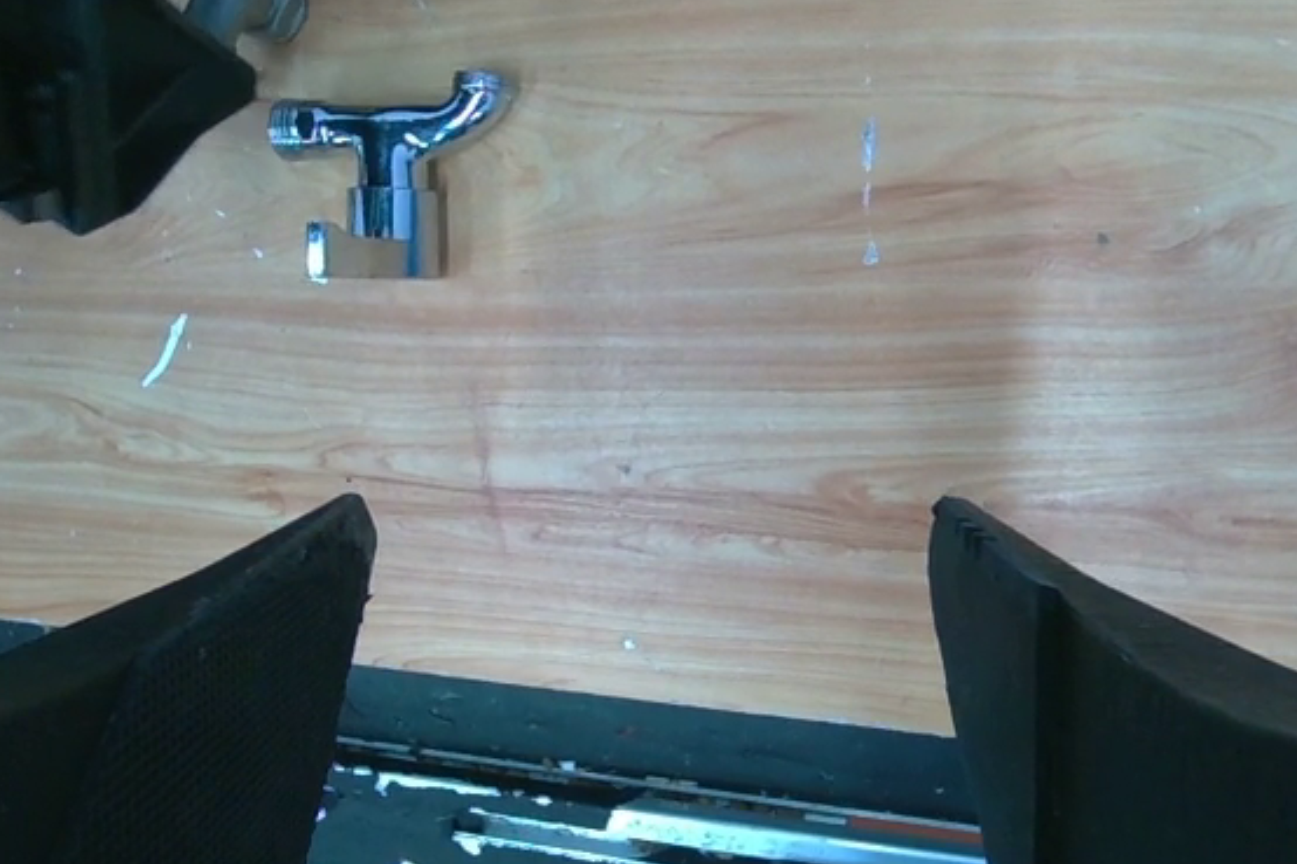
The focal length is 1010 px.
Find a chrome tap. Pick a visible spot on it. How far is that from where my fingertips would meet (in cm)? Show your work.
Where the fingertips would meet: pixel (652, 524), depth ≈ 14.9 cm
Chrome tap: pixel (389, 244), depth ≈ 31.2 cm
Ahead = object depth - fingertip depth = 31.2 - 14.9 = 16.3 cm
Right of the fingertips ≈ -8.8 cm
Down from the fingertips ≈ -6.5 cm
Straight-line distance = √(ahead² + right² + down²) = √(16.3² + (-8.8)² + (-6.5)²) = 19.6 cm
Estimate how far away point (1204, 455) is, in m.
0.281
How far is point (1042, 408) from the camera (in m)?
0.291
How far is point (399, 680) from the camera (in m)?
0.370
